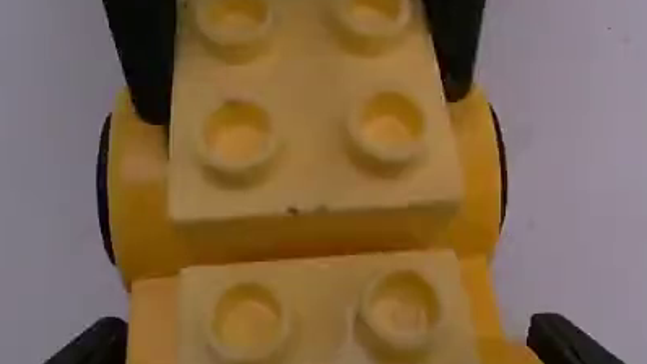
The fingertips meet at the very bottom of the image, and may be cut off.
- Compute the lateral displacement of the yellow block at [309, 112] from the center of the fingertips.
- left by 0.3 centimetres
- Let me know the depth of the yellow block at [309, 112].
- ~7.3 centimetres
